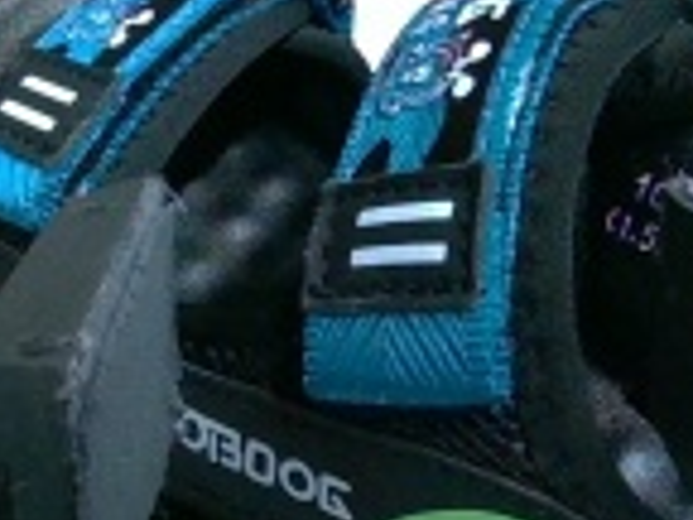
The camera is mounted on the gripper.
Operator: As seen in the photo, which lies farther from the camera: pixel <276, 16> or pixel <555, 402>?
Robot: pixel <276, 16>
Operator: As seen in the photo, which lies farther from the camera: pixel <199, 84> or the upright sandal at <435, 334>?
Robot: pixel <199, 84>
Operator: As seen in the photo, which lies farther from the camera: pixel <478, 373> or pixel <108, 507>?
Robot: pixel <478, 373>
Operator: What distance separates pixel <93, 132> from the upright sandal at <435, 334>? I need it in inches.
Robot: about 1.6in
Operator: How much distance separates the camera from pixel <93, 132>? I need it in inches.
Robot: about 4.2in
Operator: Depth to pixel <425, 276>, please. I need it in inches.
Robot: about 3.9in
